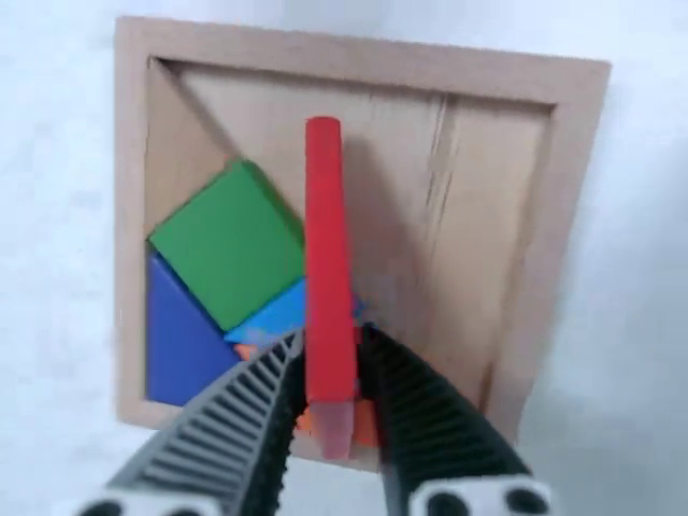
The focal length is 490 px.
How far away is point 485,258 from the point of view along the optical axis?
134mm

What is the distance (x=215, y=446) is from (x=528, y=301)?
0.086 metres

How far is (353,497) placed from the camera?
0.536 feet

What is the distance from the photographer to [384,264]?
0.139 meters

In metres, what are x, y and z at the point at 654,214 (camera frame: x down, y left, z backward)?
(-0.009, -0.081, -0.124)

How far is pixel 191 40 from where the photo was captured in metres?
0.126

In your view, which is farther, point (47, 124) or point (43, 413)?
point (43, 413)

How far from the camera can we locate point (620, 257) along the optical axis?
12.7cm

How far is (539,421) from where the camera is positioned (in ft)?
0.474

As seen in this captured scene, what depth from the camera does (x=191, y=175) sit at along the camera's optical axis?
0.139m

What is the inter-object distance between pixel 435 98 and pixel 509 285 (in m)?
0.054

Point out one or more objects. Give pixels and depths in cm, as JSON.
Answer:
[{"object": "blue triangle", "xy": [177, 344], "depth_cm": 15.1}, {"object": "green square", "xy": [228, 245], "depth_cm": 13.8}, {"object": "square wooden tray", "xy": [355, 65], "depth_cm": 12.1}]

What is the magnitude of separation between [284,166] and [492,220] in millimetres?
59

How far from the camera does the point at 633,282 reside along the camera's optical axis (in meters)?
0.128

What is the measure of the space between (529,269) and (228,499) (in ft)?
0.296

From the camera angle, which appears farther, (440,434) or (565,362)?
(565,362)

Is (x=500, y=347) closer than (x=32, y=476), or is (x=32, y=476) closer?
(x=500, y=347)

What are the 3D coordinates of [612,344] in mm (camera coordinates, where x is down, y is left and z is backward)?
(25, -76, -134)
